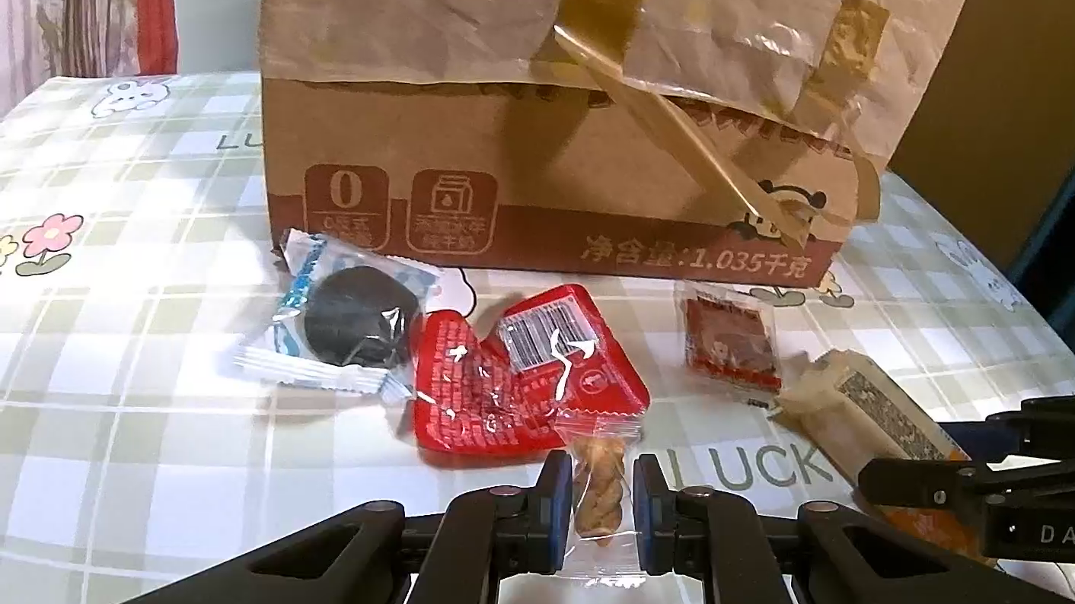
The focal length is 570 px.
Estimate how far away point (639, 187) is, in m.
0.24
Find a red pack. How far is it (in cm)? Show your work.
Pixel: (484, 398)
Opposite edges: (416, 397), (624, 353)
Span in pixels = √((624 − 416)² + (397 − 353)²) = 213 px
Actual span ≈ 7.9 cm
Depth = focal length × actual span / span in pixels = 570 × 7.9 / 213 = 21.1 cm
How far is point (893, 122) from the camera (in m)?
0.24
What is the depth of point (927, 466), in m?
0.17
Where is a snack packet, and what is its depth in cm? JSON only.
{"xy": [349, 316], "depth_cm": 19.3}
